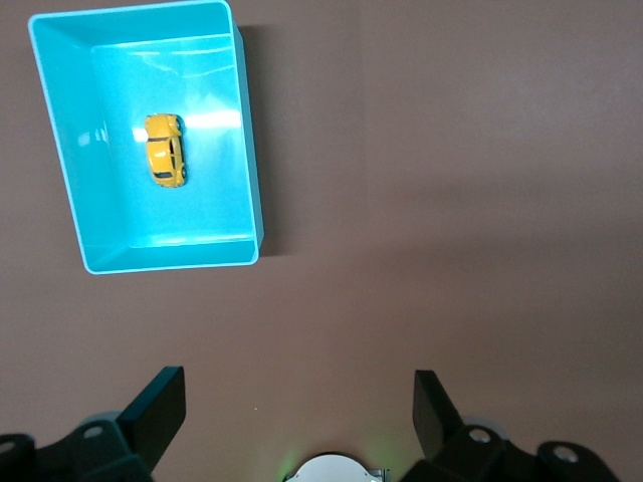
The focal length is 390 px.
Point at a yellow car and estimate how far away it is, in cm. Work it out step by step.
Position in the image: (164, 150)
Endpoints: (160, 113), (169, 187)
Apparent size = √((169 − 160)² + (187 − 113)²) = 75 px
True size ≈ 10.5 cm
Distance from the camera = focal length × true size ÷ apparent size = 390 × 10.5 ÷ 75 = 54.6 cm
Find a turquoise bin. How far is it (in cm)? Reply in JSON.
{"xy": [115, 65], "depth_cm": 55.8}
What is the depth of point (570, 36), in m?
0.536
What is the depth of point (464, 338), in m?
0.649
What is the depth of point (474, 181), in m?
0.586
